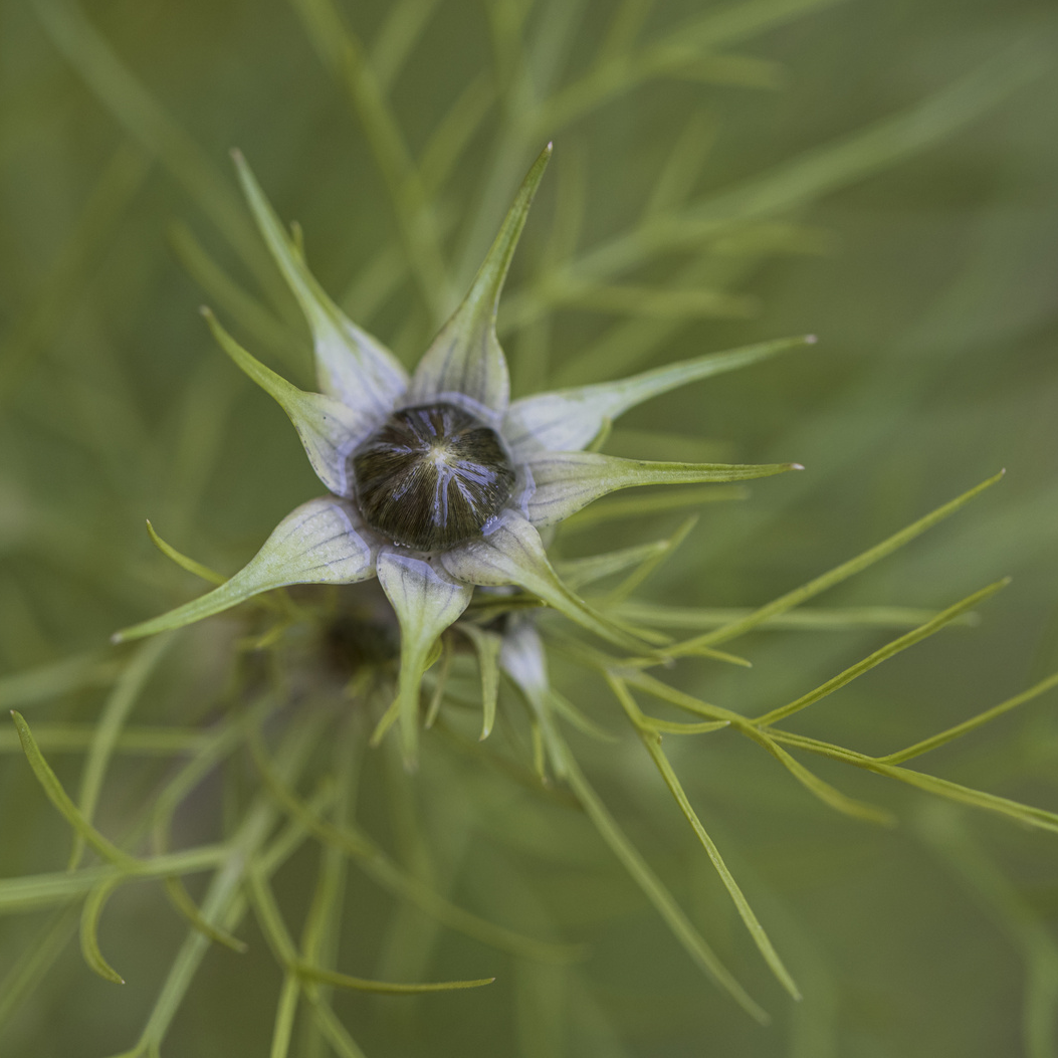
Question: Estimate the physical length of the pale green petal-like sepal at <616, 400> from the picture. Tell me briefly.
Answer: It comes to about 14 mm.

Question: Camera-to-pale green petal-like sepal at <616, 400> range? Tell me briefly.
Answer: Around 62 mm.

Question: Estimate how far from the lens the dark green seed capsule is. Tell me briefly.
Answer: I'd estimate 59 mm.

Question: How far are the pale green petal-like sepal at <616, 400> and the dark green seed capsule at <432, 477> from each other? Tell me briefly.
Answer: They're about 9 mm apart.

